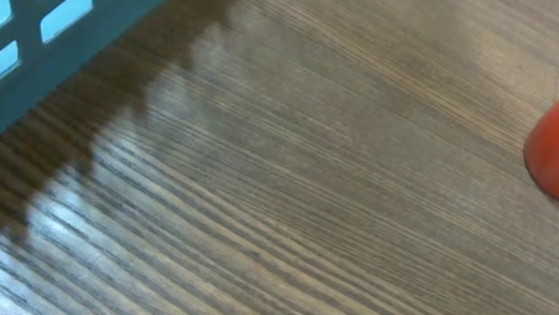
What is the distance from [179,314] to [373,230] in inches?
3.81

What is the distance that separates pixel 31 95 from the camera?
0.213 m

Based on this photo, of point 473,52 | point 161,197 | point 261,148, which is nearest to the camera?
point 161,197

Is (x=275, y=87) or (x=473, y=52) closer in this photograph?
(x=275, y=87)

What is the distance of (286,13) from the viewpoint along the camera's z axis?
0.957ft

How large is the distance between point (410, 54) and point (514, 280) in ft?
0.497

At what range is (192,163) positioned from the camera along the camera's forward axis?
0.736ft

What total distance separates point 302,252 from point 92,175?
0.312ft

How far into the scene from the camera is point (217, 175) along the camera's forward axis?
0.224 metres

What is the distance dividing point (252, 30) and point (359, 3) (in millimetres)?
81

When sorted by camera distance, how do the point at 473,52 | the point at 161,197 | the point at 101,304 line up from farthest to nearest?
the point at 473,52 > the point at 161,197 > the point at 101,304

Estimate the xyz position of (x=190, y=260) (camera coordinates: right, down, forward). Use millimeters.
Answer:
(-36, 43, 200)

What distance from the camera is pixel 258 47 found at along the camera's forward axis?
0.272 meters

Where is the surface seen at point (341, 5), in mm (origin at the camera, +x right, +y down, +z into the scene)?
(40, -97, 309)

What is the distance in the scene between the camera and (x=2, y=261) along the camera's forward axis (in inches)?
7.30

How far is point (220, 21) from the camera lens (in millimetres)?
276

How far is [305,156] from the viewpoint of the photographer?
0.787 feet

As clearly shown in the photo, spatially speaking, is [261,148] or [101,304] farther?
[261,148]

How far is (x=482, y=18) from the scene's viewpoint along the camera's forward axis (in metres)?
0.341

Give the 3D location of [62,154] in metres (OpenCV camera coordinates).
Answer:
(-0.091, -0.001, 0.213)

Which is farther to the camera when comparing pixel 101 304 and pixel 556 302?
pixel 556 302

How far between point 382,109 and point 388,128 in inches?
0.52

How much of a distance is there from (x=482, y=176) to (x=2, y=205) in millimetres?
232
